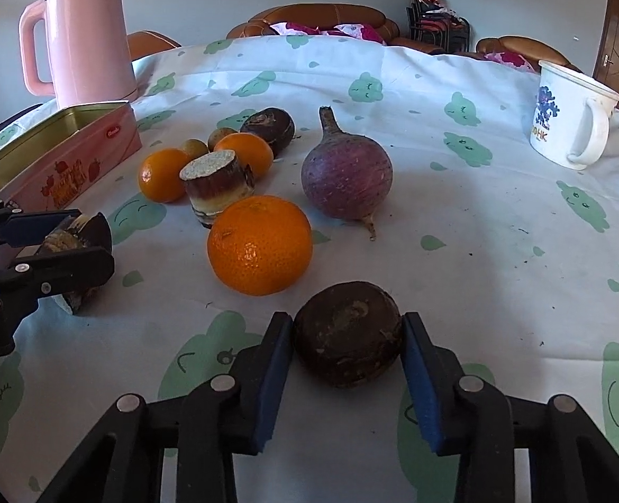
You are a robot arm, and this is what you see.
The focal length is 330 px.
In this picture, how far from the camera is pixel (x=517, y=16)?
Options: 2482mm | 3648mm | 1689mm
2482mm

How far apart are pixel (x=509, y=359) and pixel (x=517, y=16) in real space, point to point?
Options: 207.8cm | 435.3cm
435.3cm

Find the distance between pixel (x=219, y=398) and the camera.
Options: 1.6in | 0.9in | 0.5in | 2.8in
2.8in

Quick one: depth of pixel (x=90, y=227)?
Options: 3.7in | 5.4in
5.4in

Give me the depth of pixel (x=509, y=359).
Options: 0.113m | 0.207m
0.113m

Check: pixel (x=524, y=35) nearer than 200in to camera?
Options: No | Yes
Yes

